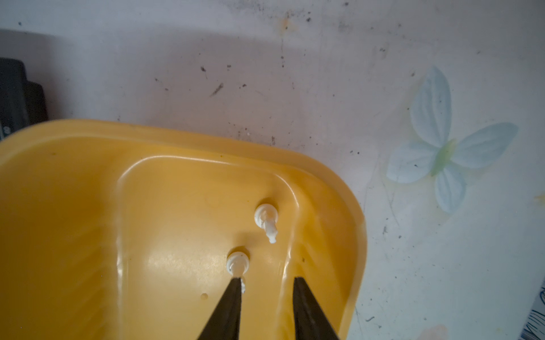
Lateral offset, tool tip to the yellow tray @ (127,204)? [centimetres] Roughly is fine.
9 centimetres left.
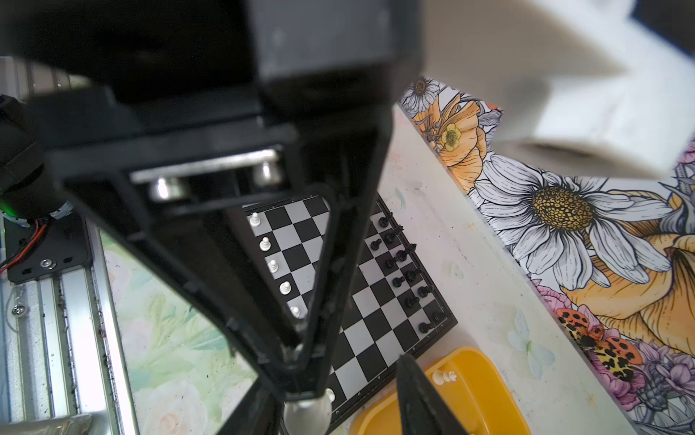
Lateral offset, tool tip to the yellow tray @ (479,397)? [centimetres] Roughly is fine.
22 centimetres right.
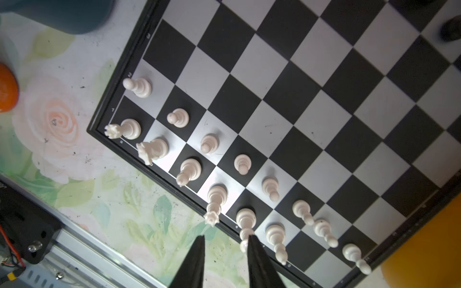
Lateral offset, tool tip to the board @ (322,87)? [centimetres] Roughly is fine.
8 centimetres right.
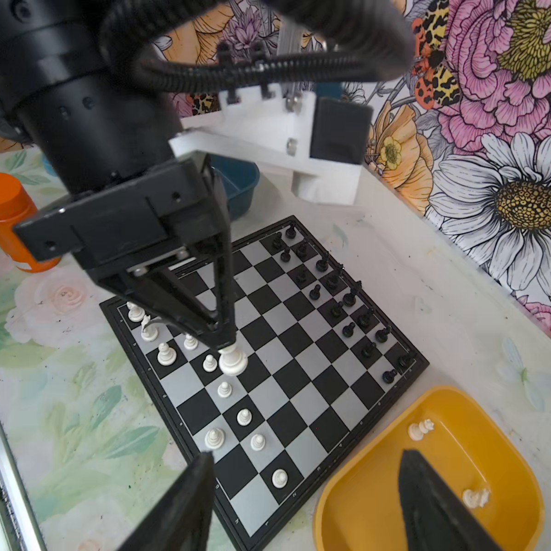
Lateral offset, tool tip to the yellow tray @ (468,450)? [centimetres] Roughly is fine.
21 centimetres right.
